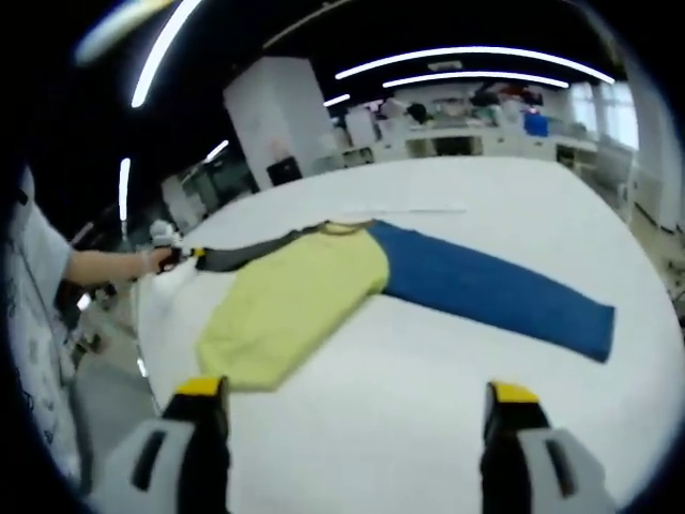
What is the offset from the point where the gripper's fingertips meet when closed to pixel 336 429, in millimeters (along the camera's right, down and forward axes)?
(-25, 80, 36)

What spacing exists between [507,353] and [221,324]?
14.48 inches

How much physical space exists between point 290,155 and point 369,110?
113.8 centimetres

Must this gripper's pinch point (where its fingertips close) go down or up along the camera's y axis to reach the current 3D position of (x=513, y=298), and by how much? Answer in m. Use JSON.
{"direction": "up", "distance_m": 0.029}

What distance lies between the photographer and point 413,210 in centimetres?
46.5

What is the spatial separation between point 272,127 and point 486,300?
3.078 metres

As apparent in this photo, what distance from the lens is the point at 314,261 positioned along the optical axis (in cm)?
39.5

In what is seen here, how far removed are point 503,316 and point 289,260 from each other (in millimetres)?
375

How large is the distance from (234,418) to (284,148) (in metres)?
2.987

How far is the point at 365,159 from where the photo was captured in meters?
2.950

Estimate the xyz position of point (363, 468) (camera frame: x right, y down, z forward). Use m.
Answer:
(0.009, 0.153, 0.129)

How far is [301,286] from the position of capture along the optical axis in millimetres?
345

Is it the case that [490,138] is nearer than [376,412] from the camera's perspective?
No

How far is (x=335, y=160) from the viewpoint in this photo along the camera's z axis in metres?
3.042

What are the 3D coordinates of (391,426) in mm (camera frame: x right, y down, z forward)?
(32, 126, 154)

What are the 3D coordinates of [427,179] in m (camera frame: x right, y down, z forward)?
(0.235, -0.302, 0.630)

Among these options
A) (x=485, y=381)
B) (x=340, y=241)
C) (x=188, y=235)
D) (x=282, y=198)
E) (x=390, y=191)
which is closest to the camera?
(x=485, y=381)

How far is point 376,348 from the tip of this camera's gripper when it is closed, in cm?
10.0

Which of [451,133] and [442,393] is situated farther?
[451,133]

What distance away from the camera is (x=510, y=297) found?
216mm

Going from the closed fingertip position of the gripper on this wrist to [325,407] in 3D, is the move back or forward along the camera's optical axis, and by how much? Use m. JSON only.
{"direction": "forward", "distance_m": 0.057}

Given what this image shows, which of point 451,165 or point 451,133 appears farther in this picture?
point 451,133

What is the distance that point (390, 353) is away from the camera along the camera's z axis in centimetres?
21.5

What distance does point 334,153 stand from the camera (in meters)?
2.450

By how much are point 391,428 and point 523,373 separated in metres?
0.130

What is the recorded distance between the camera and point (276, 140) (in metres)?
2.409

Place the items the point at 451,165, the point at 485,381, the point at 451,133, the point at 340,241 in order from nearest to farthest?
the point at 485,381, the point at 340,241, the point at 451,165, the point at 451,133
